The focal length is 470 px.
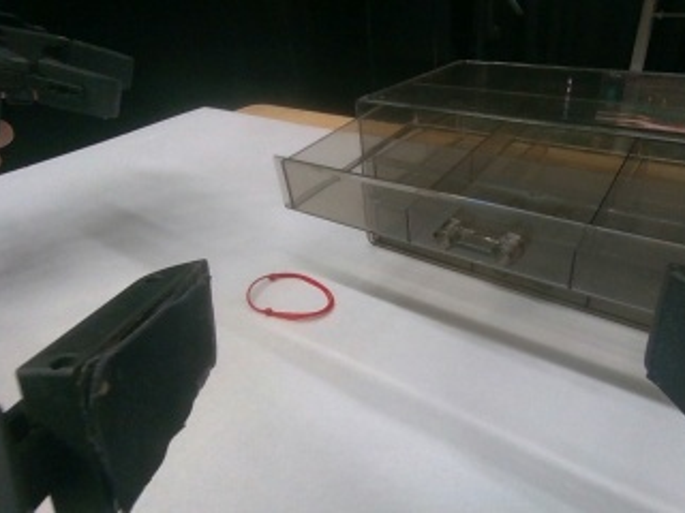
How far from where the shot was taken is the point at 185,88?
1.23 meters

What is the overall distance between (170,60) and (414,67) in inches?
30.19

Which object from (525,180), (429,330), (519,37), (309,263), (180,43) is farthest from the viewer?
(519,37)

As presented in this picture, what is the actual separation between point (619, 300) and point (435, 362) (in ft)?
0.33

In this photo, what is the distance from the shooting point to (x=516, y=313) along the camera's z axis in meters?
0.26

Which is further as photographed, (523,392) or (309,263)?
(309,263)

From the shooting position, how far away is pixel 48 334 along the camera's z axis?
29.9 cm

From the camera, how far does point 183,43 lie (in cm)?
121.0

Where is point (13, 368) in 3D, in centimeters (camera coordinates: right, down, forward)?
(-18.3, 6.3, 27.6)

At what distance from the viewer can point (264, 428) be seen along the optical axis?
8.61 inches

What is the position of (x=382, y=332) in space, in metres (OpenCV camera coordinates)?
(0.023, 0.043, 0.262)

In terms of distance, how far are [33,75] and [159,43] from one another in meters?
1.00

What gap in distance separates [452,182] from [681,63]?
190.6 centimetres

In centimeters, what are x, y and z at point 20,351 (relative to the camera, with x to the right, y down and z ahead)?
(-18.8, 5.6, 28.8)

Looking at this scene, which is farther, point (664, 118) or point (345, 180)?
point (664, 118)

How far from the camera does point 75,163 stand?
22.08 inches

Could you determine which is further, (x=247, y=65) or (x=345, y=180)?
(x=247, y=65)

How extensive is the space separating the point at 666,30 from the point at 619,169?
6.261ft

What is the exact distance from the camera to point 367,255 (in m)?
0.33

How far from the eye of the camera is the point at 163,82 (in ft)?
3.78

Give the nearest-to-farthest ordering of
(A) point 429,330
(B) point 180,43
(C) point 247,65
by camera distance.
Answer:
(A) point 429,330 → (B) point 180,43 → (C) point 247,65

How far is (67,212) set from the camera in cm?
44.6

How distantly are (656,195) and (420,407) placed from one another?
14.6cm
